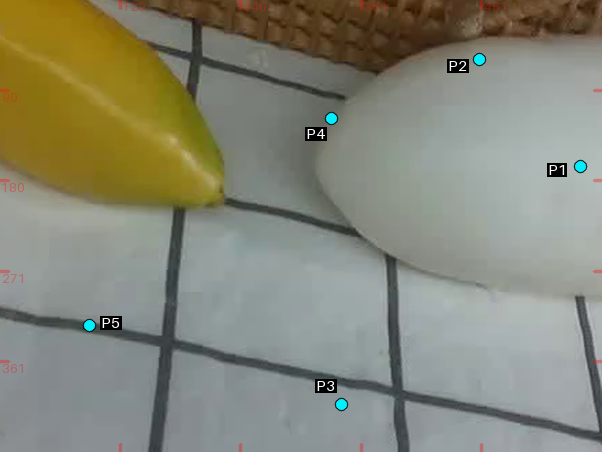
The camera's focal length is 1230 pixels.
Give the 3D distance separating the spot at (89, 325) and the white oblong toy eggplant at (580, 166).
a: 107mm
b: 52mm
a
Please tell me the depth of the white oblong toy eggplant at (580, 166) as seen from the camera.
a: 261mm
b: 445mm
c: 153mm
a
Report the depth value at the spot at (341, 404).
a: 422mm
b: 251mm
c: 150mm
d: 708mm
b
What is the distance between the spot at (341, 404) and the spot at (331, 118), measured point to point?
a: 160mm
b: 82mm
b
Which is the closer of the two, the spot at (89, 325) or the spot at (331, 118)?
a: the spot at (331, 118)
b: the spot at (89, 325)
b
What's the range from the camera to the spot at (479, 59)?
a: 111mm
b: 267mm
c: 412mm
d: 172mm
b
